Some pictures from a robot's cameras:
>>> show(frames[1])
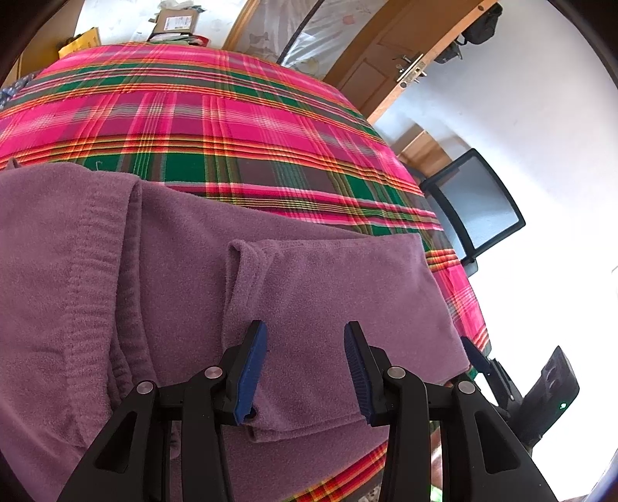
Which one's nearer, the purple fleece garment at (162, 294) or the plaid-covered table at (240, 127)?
purple fleece garment
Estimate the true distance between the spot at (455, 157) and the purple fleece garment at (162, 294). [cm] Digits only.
131.8
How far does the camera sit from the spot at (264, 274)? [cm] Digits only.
12.8
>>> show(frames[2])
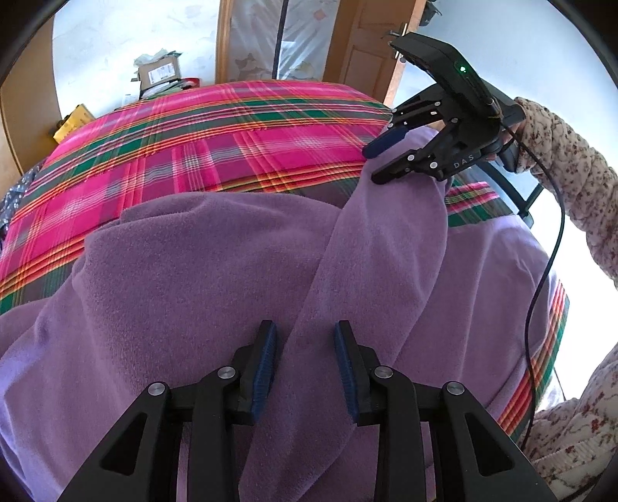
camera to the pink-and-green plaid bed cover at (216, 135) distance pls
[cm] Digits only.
24.8
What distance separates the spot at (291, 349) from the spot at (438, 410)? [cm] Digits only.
7.0
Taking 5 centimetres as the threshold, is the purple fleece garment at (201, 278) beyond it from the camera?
Yes.
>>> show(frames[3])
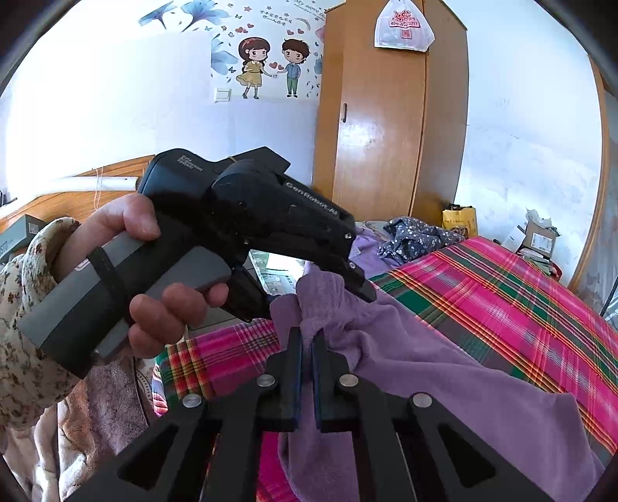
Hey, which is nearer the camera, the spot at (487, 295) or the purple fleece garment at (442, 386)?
purple fleece garment at (442, 386)
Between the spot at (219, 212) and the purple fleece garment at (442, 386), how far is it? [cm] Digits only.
19.2
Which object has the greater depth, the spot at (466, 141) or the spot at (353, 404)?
spot at (466, 141)
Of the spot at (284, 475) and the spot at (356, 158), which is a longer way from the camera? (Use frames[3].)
spot at (356, 158)
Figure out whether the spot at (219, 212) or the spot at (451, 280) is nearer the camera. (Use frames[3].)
spot at (219, 212)
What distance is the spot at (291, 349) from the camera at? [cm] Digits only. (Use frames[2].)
10.6
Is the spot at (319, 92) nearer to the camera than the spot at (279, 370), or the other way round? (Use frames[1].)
spot at (279, 370)
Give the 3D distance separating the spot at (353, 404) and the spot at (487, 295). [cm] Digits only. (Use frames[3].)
33.8
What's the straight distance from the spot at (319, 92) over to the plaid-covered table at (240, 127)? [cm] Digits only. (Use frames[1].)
34.8
